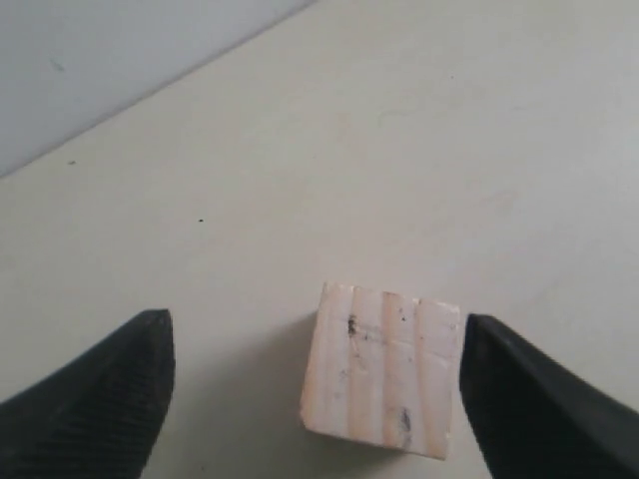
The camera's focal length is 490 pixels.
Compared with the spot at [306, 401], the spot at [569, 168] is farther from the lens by 8.2cm.
